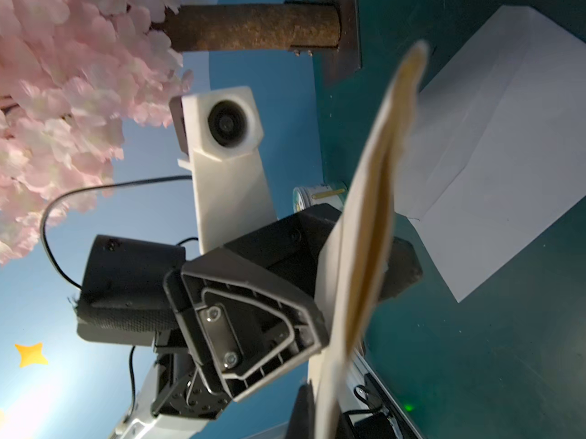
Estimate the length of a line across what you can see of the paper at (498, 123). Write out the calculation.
Physical span ≈ 15.4 cm
Edge pixels: (447, 63), (571, 208)
Apparent span = sqrt((571 - 447)^2 + (208 - 63)^2) = 191 px
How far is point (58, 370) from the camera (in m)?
0.633
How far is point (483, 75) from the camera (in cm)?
24.8
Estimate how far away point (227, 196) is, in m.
0.152
